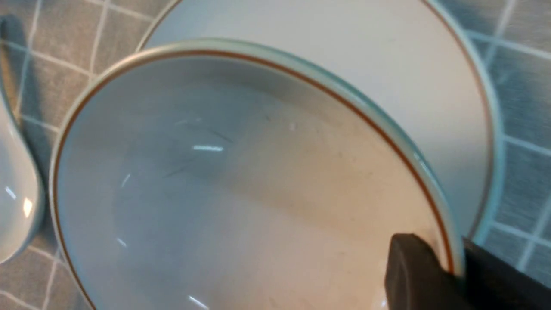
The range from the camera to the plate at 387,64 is 0.184 meters.
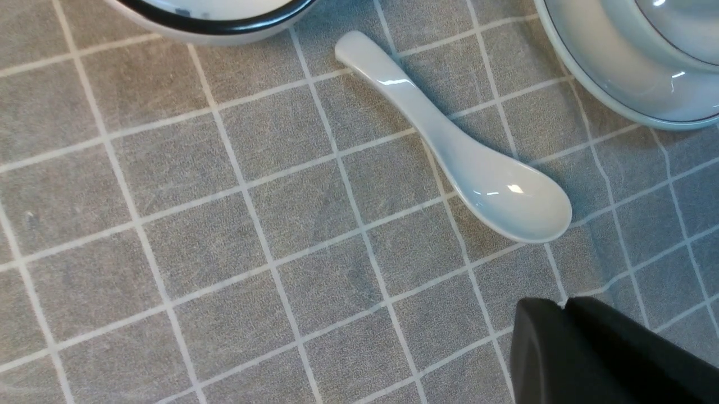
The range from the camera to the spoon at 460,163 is 0.264 meters.
